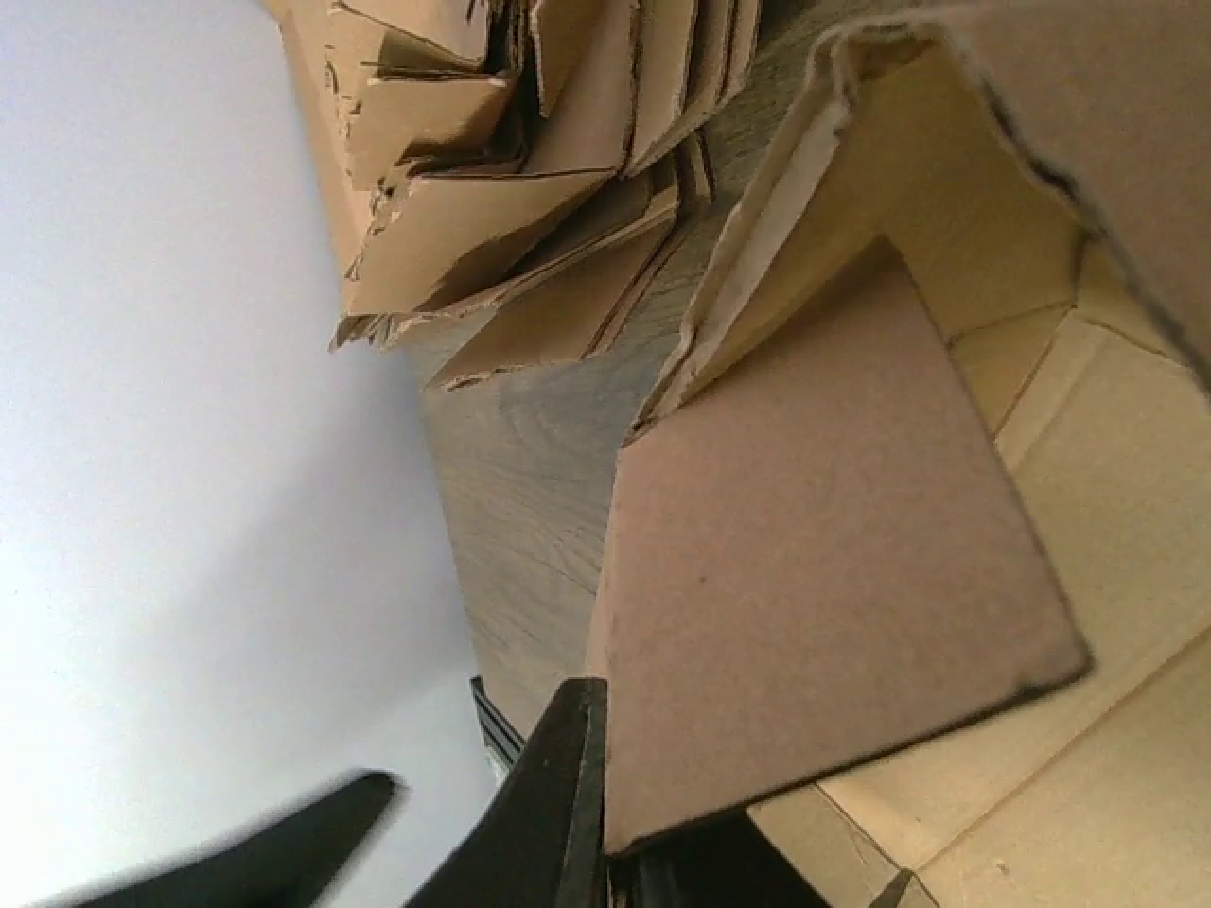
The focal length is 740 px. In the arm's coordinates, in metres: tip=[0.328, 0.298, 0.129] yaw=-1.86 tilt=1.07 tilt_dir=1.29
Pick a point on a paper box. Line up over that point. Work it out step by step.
Paper box: at (914, 458)
Spot straight below the gripper: (1125, 512)
Offset right in the picture ~ 0.022 m (measured parallel to the ground, though from here the point appears left of the landing spot)
Offset up in the picture ~ 0.042 m
Picture right, in the arm's axes = (cos(yaw), sin(yaw)) = (cos(-1.86), sin(-1.86)) = (-0.285, -0.958)
Picture up, in the arm's axes = (-sin(yaw), cos(yaw)) = (0.958, -0.285)
Move = offset right * picture right + offset up * picture up = 0.022 * (-0.285, -0.958) + 0.042 * (0.958, -0.285) = (0.034, -0.033) m
Target = tip + move = (0.328, 0.298) + (0.034, -0.033) = (0.362, 0.265) m
Length of the move = sqrt(0.034**2 + (-0.033)**2) = 0.047 m
Already lined up (within 0.02 m)? 0.047 >= 0.02, so no
